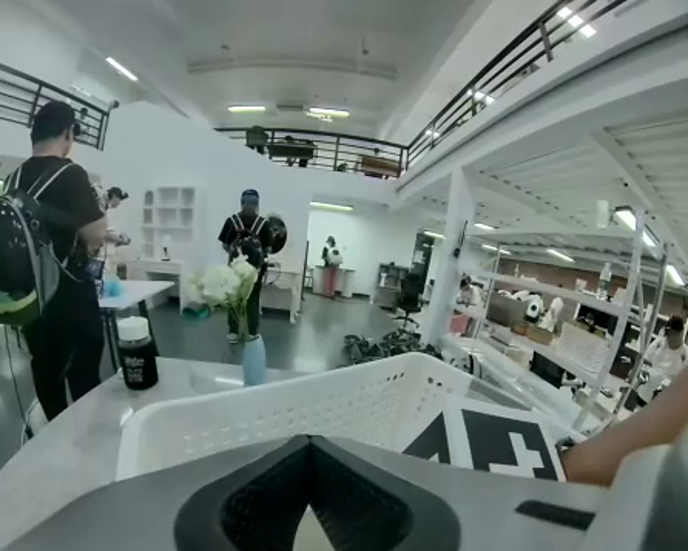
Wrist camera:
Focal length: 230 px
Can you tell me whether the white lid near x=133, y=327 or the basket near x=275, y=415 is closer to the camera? basket
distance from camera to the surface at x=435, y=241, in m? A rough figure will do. 5.5
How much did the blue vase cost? Can't tell from the photo.
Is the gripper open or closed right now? The gripper's dark jaws look closed, with their tips meeting.
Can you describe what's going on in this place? This is a bright, white-walled workspace with an upper level behind black railings, where several people are standing around, some wearing backpacks. In the foreground, a table holds a white perforated basket, a vase of pale flowers and a dark bottle. Shelving and more people at work can be seen on the right.
